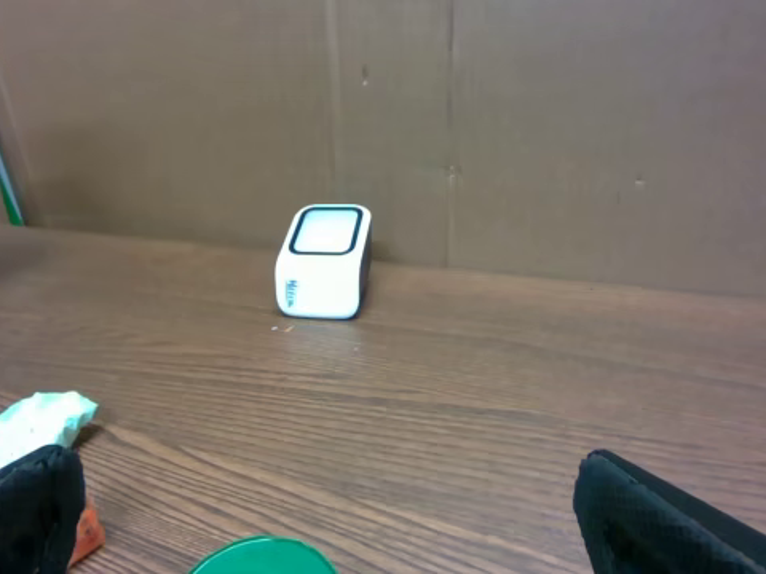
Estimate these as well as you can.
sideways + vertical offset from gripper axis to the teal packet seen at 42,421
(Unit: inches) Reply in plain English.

The sideways and vertical offset from the gripper's axis to the teal packet seen at 42,421 is 8.3 inches to the left and 6.8 inches down.

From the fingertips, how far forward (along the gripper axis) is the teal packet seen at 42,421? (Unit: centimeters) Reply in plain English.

Counting only the direction the gripper points, the teal packet seen at 42,421 is ahead of the jaw tips by 22.4 centimeters.

